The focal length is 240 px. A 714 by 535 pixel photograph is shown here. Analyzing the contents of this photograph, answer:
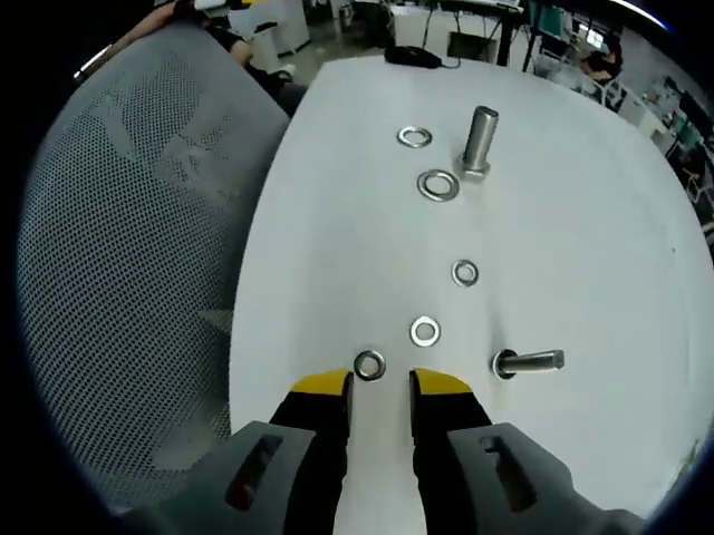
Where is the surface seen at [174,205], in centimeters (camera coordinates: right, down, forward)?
(-16.5, -5.2, 14.1)

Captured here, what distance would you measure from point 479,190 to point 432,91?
0.202 meters

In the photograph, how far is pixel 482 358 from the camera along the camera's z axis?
5.17 inches

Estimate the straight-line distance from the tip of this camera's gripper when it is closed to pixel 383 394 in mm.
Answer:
23

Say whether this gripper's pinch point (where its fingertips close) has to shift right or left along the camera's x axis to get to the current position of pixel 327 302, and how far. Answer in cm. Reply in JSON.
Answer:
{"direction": "left", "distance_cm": 4.1}

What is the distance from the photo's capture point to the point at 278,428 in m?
0.061

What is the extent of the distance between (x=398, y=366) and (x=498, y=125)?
28.8cm

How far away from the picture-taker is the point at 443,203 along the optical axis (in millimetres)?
180

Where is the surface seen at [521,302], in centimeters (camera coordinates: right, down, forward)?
(10.6, 2.5, 14.2)

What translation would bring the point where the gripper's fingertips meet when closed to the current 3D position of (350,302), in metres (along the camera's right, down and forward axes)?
(-0.025, -0.032, 0.027)

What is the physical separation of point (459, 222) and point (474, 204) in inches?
0.98

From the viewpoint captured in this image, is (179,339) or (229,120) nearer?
(179,339)

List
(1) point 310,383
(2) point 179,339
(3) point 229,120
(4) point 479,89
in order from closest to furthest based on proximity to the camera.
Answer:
(1) point 310,383 < (2) point 179,339 < (3) point 229,120 < (4) point 479,89

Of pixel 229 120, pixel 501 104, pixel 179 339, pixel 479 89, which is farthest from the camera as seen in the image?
pixel 479 89

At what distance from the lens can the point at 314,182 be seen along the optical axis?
20.2cm

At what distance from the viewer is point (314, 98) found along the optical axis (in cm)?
28.1

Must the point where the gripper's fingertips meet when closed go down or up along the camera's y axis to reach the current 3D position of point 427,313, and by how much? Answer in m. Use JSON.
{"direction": "up", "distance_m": 0.025}

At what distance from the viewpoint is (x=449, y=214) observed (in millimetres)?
175

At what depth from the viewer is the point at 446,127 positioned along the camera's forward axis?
0.223 metres

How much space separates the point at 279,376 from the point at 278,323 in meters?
0.037

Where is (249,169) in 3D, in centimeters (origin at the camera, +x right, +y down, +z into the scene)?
(-13.8, -10.9, 22.4)

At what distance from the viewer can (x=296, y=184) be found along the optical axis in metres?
0.204

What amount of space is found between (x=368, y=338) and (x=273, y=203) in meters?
0.145

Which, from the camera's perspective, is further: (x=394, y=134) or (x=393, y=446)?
(x=394, y=134)

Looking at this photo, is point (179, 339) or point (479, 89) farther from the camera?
point (479, 89)

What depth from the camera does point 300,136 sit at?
9.37 inches

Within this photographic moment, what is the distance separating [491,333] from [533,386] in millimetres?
53
